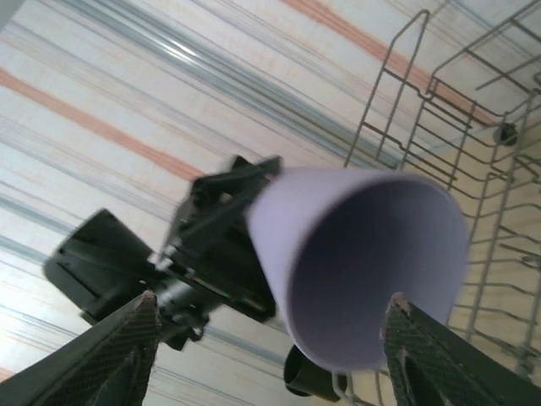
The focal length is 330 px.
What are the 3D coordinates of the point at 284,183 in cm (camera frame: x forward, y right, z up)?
(18.5, 0.9, 1.0)

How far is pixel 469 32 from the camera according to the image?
461 mm

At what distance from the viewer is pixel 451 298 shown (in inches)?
5.56

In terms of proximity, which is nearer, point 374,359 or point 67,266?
point 374,359

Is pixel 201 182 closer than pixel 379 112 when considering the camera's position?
Yes

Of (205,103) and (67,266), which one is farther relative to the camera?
(205,103)

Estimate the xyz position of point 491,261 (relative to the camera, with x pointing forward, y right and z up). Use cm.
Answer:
(43.1, 29.1, -7.9)

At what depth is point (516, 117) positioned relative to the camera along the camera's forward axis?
50.2 cm

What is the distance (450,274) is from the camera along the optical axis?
144 mm

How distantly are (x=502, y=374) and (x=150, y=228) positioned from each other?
0.74 meters

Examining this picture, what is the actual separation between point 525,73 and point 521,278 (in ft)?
0.93

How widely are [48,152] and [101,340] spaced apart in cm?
77.3

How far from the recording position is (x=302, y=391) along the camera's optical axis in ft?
2.01

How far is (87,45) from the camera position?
0.75 m

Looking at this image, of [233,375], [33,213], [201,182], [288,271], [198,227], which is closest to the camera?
[288,271]

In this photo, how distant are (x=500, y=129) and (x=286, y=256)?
52.0 centimetres

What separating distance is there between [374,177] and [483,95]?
1.770ft

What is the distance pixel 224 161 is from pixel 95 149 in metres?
0.28

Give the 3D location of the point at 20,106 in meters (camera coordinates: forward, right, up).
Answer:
(0.697, -0.523, 0.200)

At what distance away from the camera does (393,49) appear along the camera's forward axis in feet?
1.79

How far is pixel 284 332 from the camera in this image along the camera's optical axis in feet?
2.56

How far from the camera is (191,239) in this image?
0.21 meters

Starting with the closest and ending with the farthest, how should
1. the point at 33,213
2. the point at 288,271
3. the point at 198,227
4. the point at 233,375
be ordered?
the point at 288,271
the point at 198,227
the point at 33,213
the point at 233,375
